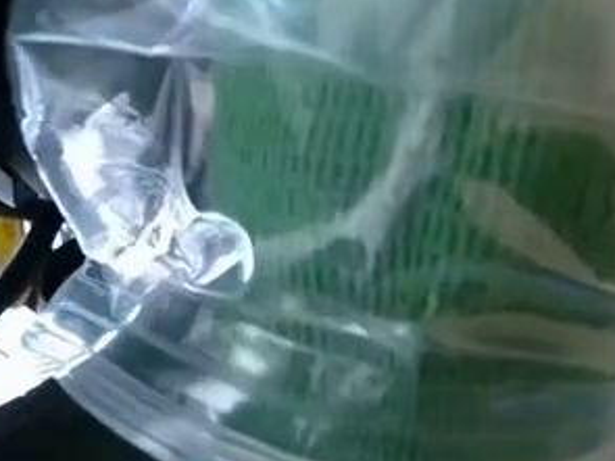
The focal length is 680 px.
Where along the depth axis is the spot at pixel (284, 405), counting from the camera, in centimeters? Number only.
7.2
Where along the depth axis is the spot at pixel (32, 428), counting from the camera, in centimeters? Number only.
6.7
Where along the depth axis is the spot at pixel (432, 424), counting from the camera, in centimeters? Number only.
7.1
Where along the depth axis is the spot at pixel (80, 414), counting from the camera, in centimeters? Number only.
7.0
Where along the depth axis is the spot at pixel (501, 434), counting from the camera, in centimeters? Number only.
7.2
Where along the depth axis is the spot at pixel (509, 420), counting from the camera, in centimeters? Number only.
7.3
